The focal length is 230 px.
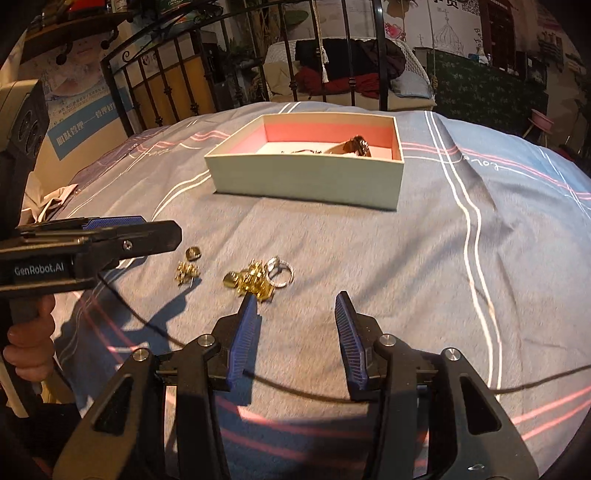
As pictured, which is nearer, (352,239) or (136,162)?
(352,239)

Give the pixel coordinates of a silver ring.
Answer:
(281, 271)

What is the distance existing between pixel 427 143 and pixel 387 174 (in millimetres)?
195

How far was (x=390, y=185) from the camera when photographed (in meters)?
0.176

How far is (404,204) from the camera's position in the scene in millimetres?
192

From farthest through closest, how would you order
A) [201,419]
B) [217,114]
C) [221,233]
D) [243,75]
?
[243,75] → [217,114] → [221,233] → [201,419]

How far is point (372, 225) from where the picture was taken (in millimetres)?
177

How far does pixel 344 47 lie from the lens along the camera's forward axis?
111.5 cm

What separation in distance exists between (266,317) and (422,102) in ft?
4.815

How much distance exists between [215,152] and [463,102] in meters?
2.518

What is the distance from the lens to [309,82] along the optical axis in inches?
45.22

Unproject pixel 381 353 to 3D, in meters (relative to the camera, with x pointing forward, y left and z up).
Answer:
(0.068, -0.030, -0.040)

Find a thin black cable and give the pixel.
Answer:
(148, 325)

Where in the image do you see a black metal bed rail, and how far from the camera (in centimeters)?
(222, 74), 118.4 centimeters

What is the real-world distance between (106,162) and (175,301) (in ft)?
2.421

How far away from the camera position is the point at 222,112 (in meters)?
0.511

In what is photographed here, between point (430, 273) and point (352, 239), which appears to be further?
point (352, 239)

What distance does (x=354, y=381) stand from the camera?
0.066 metres

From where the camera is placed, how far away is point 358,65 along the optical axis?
1.113 meters

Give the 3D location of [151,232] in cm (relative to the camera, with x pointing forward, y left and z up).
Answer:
(10.6, 7.7, 0.4)
